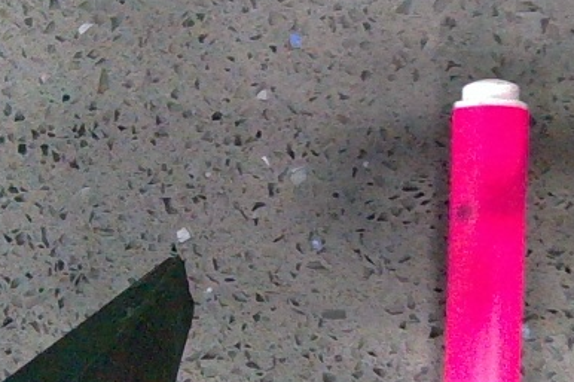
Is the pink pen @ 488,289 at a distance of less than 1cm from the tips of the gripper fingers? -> No
